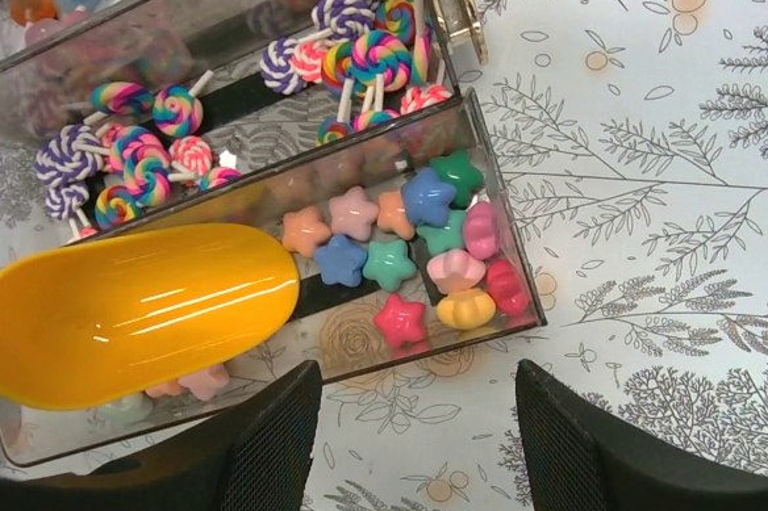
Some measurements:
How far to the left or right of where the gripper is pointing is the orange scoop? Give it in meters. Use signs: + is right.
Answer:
-0.126
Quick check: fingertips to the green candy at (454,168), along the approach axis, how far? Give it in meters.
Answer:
0.100
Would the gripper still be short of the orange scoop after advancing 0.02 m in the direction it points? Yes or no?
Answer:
yes
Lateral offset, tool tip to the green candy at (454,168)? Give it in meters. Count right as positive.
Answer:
0.015
